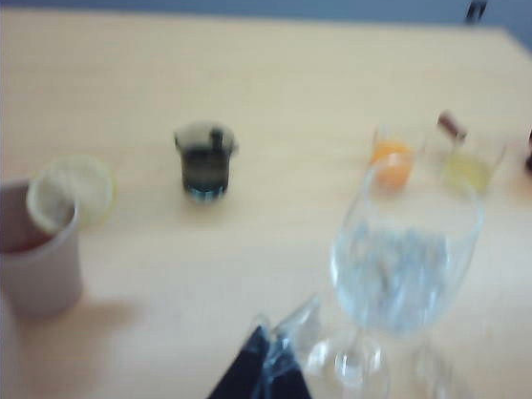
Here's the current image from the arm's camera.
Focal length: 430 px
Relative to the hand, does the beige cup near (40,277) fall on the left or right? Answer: Left.
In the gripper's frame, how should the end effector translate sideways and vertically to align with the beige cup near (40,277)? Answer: 18.3 cm to the left, then 13.5 cm down.
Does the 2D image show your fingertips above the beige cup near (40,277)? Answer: No.
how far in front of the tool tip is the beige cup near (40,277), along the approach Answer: About 16.6 cm.
